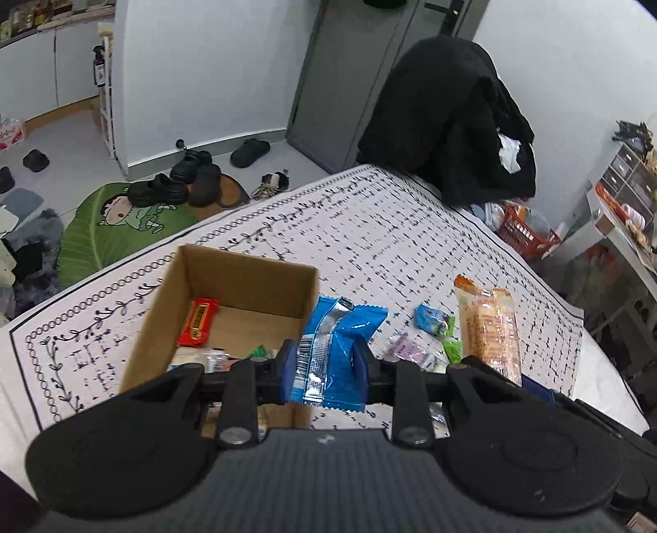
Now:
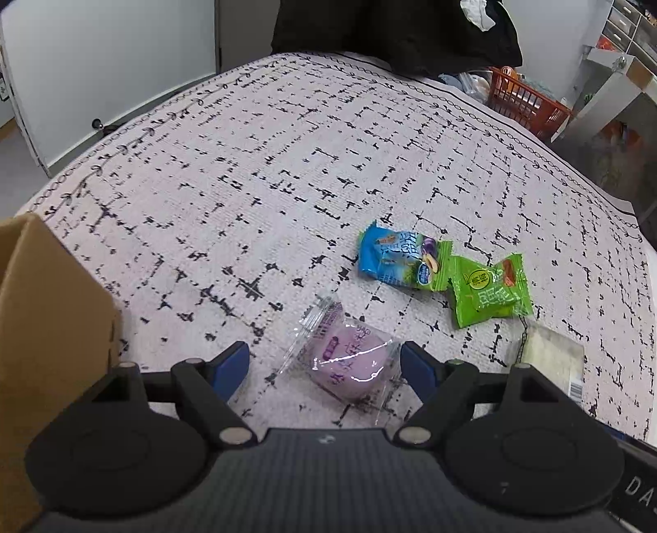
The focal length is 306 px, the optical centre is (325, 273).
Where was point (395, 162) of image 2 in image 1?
[435, 271]
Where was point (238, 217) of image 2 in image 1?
[361, 286]
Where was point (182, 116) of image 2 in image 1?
[318, 206]
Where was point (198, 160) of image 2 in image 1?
[335, 244]
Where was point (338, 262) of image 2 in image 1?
[404, 317]
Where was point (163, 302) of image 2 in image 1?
hidden
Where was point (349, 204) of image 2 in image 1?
[411, 290]
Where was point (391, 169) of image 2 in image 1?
[432, 275]
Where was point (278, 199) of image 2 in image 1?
[379, 281]
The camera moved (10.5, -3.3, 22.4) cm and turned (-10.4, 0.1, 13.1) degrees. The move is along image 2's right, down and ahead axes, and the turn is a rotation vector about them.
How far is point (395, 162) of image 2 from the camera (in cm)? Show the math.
Same point in image 1: (435, 271)
Lens distortion: too large to triangulate
Depth ≈ 25.6 cm
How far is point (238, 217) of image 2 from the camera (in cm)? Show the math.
Same point in image 1: (361, 286)
Lens distortion: small
Corrected for the turn = (361, 286) rotated by (10.4, -0.1, -13.1) degrees = (357, 222)
Disparity in x = 357 - 238 = 119 px
Pixels from centre = 357 - 325 = 32 px
Depth = (focal length × move right - pixels from centre × move ahead) / disparity = (306 × 10.5 - 32 × 22.4) / 119 = (3213 - 716.8) / 119 = 2496.2 / 119 = 21.0 cm
